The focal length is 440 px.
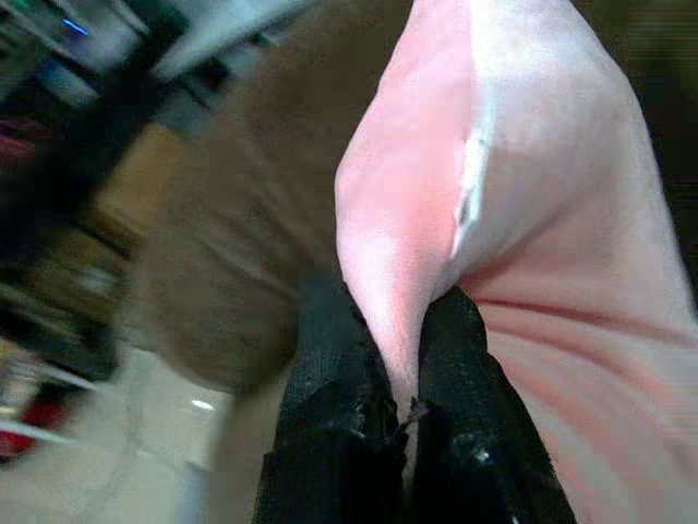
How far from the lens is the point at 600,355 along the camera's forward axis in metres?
0.114

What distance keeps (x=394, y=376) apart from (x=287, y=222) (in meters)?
0.547

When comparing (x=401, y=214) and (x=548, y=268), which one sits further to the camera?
(x=548, y=268)

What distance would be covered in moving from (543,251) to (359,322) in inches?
2.54

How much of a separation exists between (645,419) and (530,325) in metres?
0.033

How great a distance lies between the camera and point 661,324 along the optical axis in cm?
11.7

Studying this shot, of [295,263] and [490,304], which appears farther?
[295,263]

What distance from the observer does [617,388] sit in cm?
10.9

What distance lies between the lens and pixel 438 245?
6.9 centimetres

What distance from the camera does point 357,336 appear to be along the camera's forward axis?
0.212 feet

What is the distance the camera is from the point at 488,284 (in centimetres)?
10.8

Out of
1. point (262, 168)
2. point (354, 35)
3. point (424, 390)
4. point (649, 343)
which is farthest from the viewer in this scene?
point (262, 168)

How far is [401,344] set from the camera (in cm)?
6.4

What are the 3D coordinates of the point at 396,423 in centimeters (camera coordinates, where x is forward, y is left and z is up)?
(6.1, -0.6, -2.3)

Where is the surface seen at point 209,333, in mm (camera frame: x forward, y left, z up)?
(647, 205, -112)

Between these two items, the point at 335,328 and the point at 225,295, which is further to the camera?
the point at 225,295

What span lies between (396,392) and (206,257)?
593 mm

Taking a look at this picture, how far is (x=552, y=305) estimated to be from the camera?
11.6 centimetres

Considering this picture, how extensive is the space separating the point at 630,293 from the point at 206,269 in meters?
0.575

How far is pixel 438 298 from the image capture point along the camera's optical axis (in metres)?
0.071

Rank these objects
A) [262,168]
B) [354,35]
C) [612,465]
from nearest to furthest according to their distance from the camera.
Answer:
[612,465], [354,35], [262,168]

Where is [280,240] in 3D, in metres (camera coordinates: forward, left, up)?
(0.615, 0.096, 0.022)

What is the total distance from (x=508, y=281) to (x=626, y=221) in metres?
0.037
